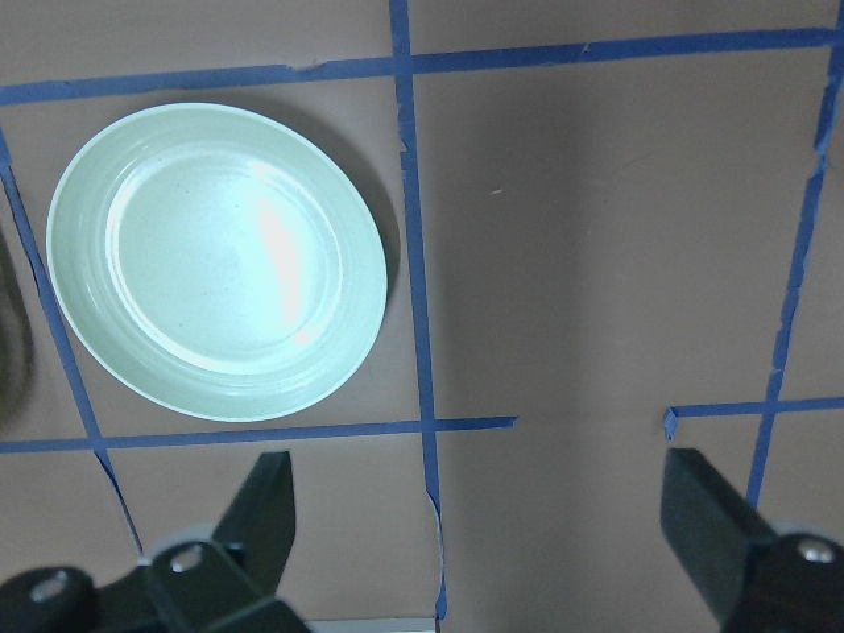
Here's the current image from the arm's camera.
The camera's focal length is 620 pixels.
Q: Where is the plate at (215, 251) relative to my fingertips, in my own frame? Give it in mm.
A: 148 left, 31 up, 224 forward
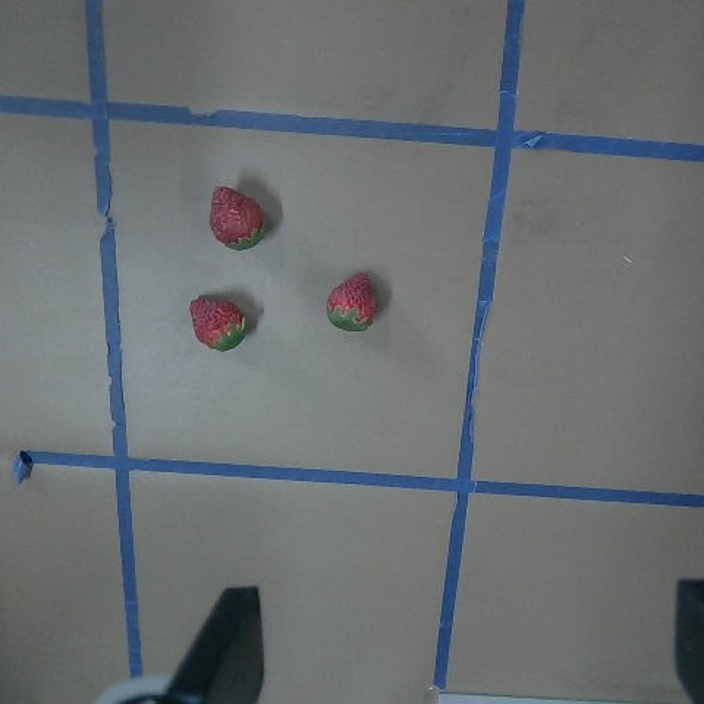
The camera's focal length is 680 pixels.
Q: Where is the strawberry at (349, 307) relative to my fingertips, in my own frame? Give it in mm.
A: 53 left, 60 up, 258 forward
